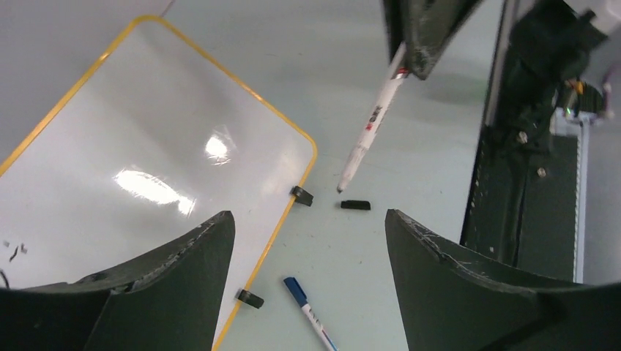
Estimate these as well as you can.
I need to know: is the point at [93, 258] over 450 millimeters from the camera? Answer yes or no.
no

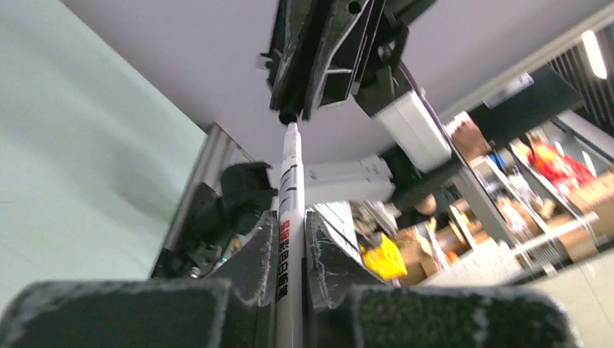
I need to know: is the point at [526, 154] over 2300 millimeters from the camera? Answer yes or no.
yes

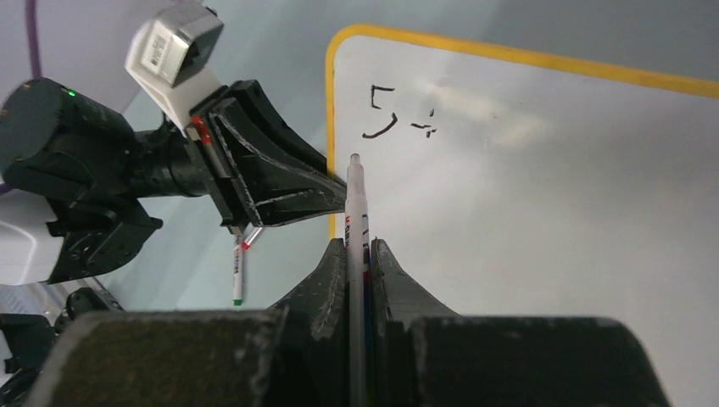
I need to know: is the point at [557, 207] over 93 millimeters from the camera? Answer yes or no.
yes

